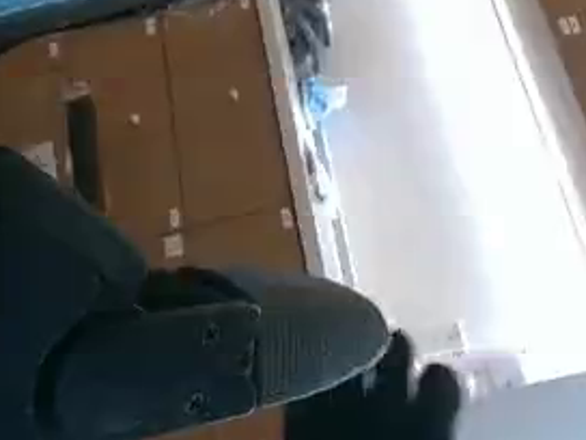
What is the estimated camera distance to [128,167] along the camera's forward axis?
1.990 meters

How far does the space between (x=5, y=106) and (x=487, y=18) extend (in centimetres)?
124.4

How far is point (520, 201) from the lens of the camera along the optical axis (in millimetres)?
1991

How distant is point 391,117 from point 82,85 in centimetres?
78.0

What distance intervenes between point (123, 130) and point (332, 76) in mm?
592

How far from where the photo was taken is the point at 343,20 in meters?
2.356

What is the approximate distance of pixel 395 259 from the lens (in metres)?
2.019

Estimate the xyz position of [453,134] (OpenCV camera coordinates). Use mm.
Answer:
(406, -216, 2109)

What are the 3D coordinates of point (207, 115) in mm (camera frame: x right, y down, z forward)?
(-202, -253, 2027)

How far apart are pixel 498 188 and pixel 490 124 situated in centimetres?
18.1

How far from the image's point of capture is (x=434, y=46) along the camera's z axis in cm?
223.7

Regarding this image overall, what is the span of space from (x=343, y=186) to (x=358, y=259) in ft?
0.658

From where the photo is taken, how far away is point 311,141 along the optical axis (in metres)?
2.040

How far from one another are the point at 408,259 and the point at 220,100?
0.590 meters

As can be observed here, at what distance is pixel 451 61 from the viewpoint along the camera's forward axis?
7.227 feet

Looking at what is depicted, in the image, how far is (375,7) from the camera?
7.705ft

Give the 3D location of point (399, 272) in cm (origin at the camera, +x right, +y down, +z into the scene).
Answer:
(25.3, 12.2, 200.5)

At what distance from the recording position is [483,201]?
201.8 cm
